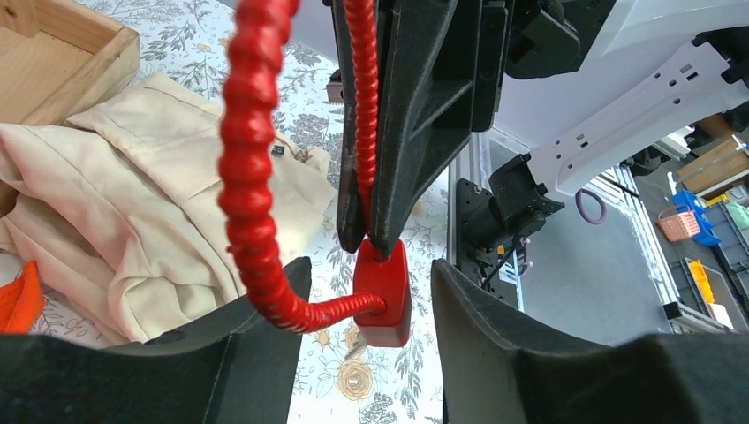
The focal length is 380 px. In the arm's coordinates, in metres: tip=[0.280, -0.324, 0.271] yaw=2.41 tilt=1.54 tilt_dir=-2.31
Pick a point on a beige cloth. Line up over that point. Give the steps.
Beige cloth: pixel (116, 220)
Where the gripper would land: (370, 263)
Offset right in the picture ≈ -0.134 m
Offset up in the picture ≈ 0.097 m
Picture right, in the arm's axes = (cos(yaw), sin(yaw)) = (cos(2.41), sin(2.41)) = (-0.744, 0.668)
Picture up, in the arm's axes = (-sin(yaw), cos(yaw)) = (-0.668, -0.744)
Move = offset right × picture right + offset up × picture up = -0.134 × (-0.744, 0.668) + 0.097 × (-0.668, -0.744) = (0.035, -0.162) m
Target = tip + move = (0.280, -0.324) + (0.035, -0.162) = (0.315, -0.486) m
Length of the move = √(0.035² + (-0.162)²) = 0.166 m
Lined up before the move (within 0.02 m)? 0.166 ≥ 0.02, so no
